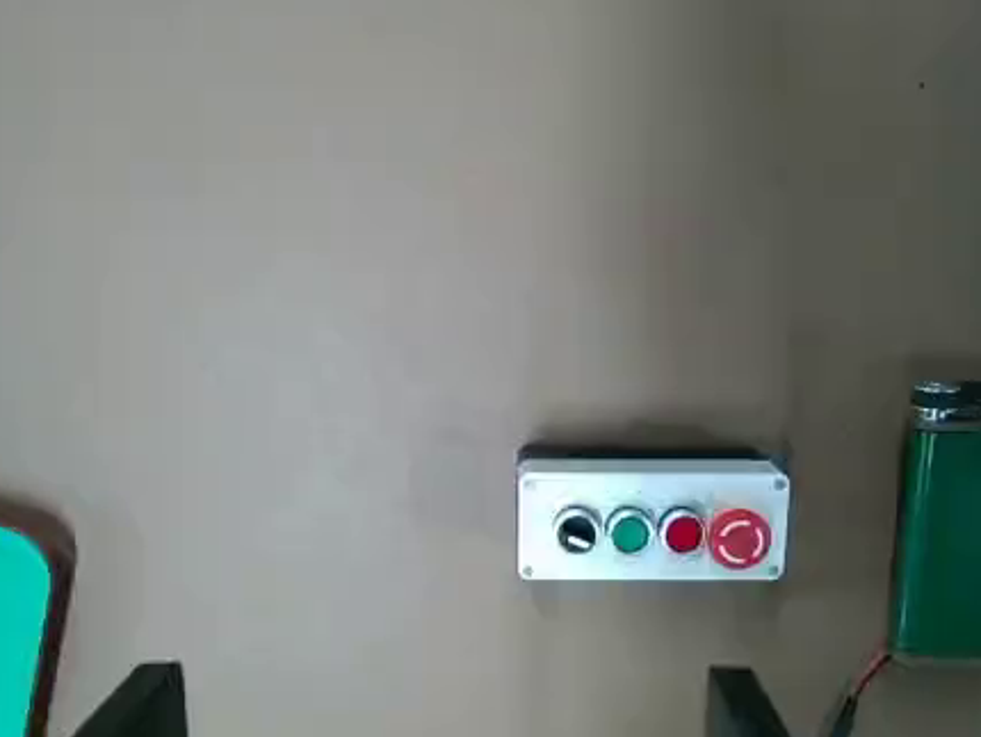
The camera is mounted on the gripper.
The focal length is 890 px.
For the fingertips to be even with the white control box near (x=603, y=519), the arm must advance 0.395 metres.
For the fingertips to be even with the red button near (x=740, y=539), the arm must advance 0.382 metres.
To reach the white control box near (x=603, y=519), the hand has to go right.
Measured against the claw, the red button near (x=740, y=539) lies right.
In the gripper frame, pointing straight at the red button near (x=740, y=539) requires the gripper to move down.
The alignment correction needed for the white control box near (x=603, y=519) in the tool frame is 0.067 metres right and 0.078 metres down.
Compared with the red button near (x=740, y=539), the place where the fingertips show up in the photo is lower.
